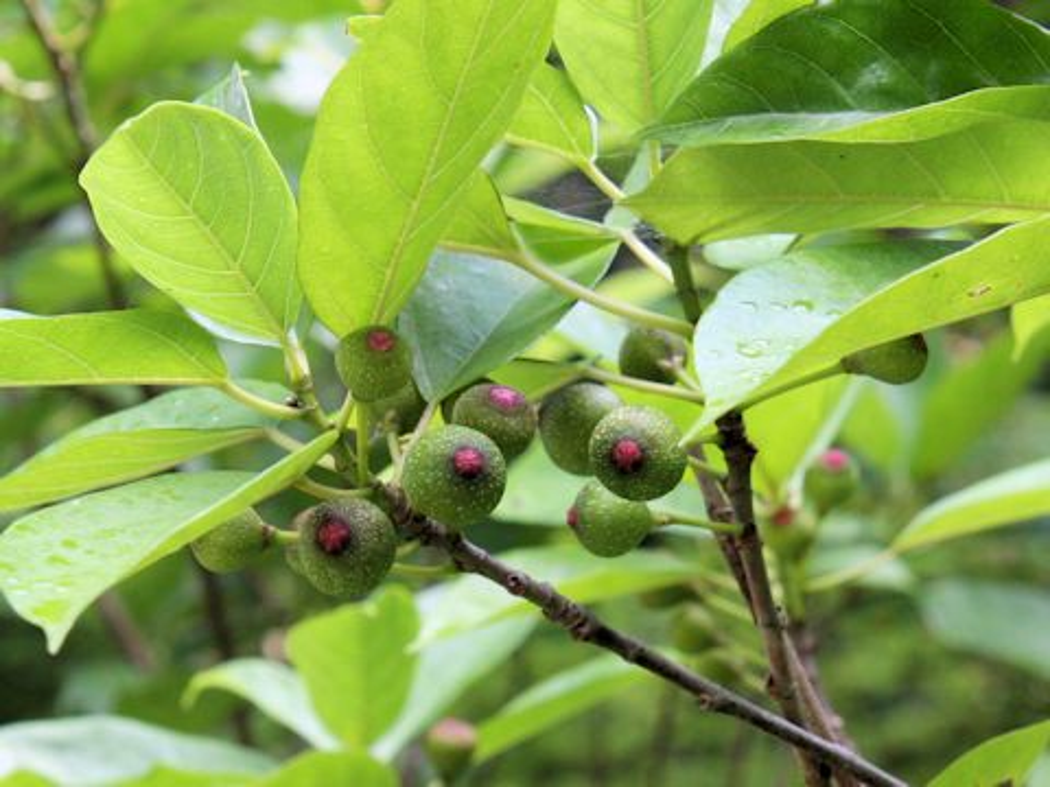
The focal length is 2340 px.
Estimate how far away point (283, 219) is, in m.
0.37
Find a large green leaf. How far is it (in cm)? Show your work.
Position in the image: (202, 215)
Edge pixels: (125, 123), (292, 324)
Apparent size = √((292 - 125)² + (324 - 123)²) = 261 px
Actual size ≈ 4.1 cm
Depth = focal length × actual size / apparent size = 2340 × 4.1 / 261 = 36.8 cm
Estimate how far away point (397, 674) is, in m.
0.65
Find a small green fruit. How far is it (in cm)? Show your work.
Position in the image: (453, 475)
Edge pixels: (405, 468), (506, 484)
Apparent size = √((506 - 405)² + (484 - 468)²) = 102 px
Actual size ≈ 1.6 cm
Depth = focal length × actual size / apparent size = 2340 × 1.6 / 102 = 36.7 cm
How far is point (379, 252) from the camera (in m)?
0.37
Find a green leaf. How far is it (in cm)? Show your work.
Position in the image: (554, 571)
Edge pixels: (427, 613), (687, 565)
Apparent size = √((687 - 427)² + (613 - 565)²) = 264 px
Actual size ≈ 6.3 cm
Depth = focal length × actual size / apparent size = 2340 × 6.3 / 264 = 55.8 cm
